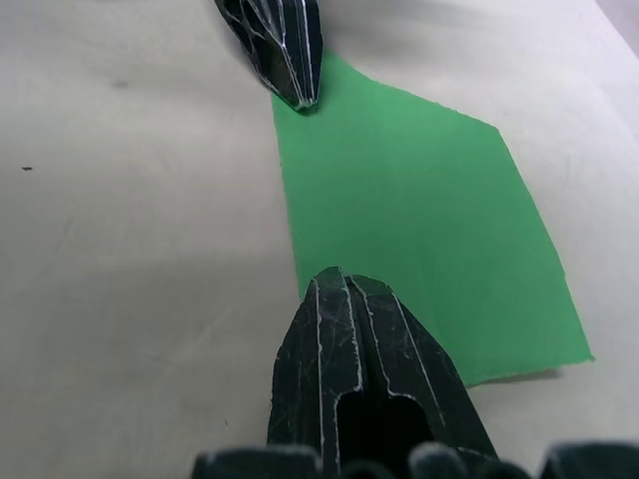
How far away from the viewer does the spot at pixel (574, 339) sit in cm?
About 12 centimetres from the camera.

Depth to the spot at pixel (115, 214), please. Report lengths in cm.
Estimated at 10 centimetres.

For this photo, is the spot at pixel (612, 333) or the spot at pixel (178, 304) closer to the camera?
The spot at pixel (178, 304) sits closer.

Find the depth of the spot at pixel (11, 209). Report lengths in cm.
Depth: 9 centimetres.

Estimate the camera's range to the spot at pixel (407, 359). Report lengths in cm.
Roughly 6 centimetres from the viewpoint.

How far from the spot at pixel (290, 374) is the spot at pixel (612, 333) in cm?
Looks like 11 centimetres.

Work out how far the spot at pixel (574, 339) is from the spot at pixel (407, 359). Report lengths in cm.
It's about 8 centimetres.

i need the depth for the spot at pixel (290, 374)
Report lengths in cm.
Somewhere near 7 centimetres.

